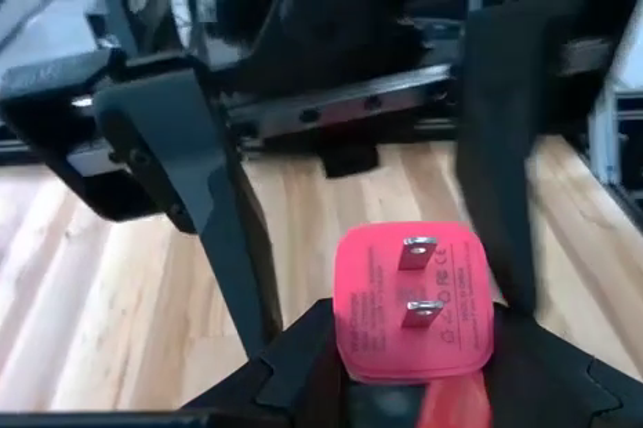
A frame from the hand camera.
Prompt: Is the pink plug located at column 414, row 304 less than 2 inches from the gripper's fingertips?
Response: yes

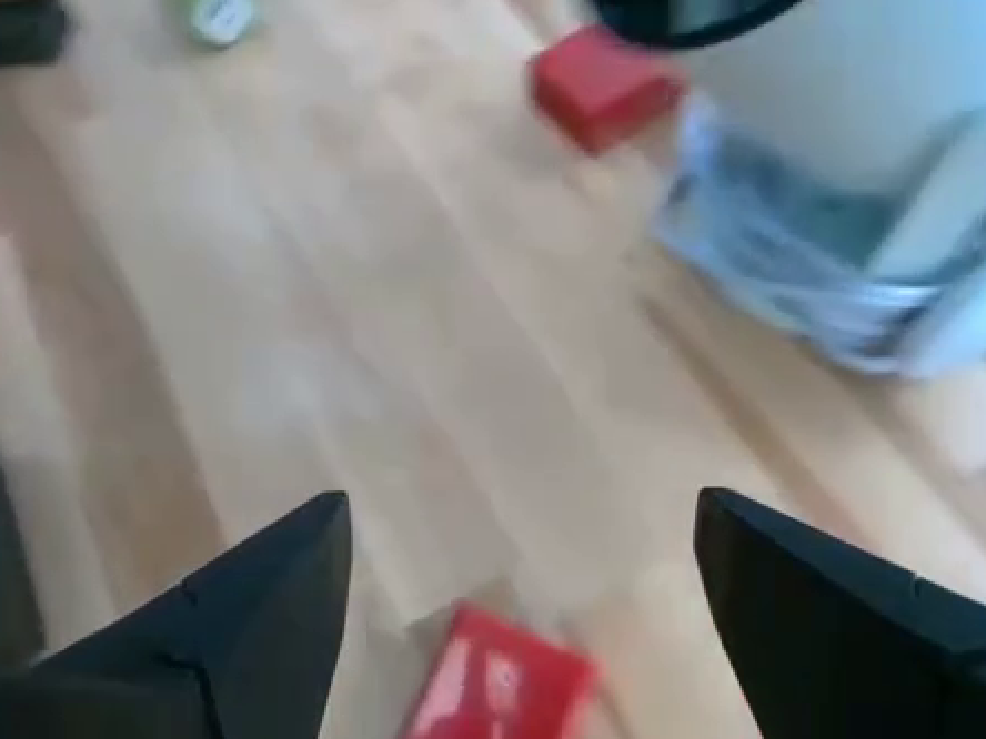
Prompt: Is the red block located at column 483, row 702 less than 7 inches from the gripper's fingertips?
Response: yes

